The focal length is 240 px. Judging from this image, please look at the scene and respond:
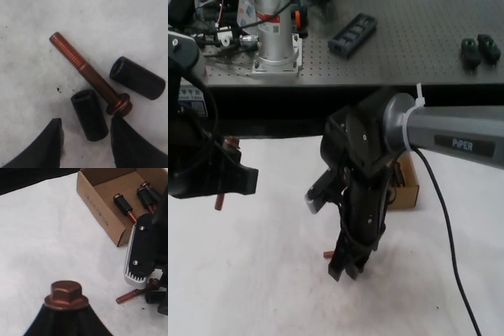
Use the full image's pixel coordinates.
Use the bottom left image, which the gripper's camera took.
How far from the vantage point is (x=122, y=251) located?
420 mm

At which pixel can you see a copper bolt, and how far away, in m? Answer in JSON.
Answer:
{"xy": [65, 294], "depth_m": 0.103}

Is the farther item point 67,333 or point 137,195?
point 137,195

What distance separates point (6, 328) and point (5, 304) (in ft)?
0.115

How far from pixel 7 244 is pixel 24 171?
0.197 m

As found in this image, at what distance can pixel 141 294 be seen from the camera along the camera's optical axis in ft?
1.255

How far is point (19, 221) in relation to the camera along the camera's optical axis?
438 millimetres

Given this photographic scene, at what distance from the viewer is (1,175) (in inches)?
20.16

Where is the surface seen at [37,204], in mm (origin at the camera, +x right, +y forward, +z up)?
(-89, 459, 92)

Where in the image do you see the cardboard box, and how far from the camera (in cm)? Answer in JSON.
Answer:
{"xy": [102, 219], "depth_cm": 42.7}

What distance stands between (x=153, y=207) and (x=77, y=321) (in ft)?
1.330

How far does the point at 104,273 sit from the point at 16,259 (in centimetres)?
14.8

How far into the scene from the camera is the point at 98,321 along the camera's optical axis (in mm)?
95

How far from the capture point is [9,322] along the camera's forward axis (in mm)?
342

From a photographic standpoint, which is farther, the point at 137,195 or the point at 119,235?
the point at 137,195

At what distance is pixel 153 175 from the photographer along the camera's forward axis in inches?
19.16

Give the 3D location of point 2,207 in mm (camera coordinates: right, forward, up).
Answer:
(-156, 455, 86)

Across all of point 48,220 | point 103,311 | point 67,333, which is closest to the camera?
point 67,333

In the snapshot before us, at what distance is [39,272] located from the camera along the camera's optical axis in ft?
1.268
